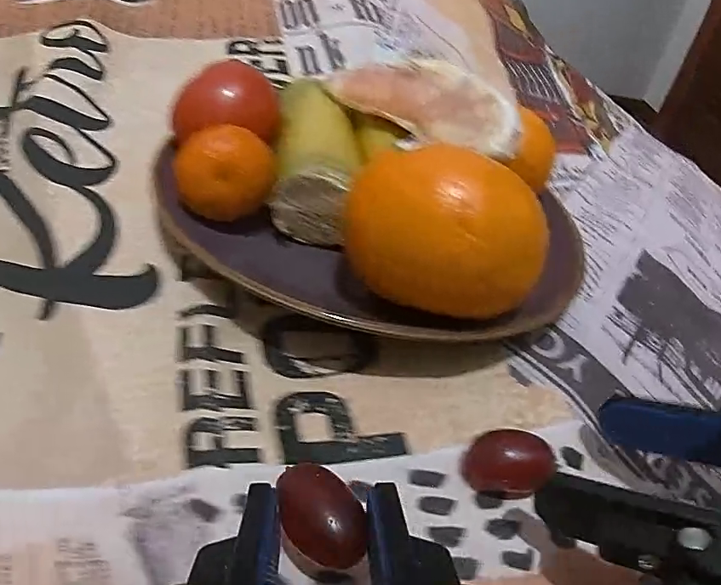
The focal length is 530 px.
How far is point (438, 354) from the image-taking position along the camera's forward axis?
0.607 ft

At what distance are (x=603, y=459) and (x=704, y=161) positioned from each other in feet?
6.909

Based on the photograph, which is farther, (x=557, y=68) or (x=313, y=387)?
(x=557, y=68)

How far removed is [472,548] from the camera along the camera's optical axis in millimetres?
137

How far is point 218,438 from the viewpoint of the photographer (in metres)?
0.145

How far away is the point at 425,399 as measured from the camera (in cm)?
17.2

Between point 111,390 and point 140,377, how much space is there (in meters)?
0.011

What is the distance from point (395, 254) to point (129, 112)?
20.8cm

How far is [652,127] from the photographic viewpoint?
1.915 metres

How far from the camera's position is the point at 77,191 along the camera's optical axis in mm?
213

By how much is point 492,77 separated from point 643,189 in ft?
0.446

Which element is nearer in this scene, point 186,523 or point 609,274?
point 186,523

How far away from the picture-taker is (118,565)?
0.115 metres

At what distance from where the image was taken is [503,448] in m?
0.147

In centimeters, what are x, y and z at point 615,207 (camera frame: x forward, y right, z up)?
(28.2, 15.0, 5.4)

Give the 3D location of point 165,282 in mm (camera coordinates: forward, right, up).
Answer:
(182, -71, 5)

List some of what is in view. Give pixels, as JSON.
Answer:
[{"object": "plate", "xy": [529, 312]}]

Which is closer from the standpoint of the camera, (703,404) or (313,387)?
(313,387)
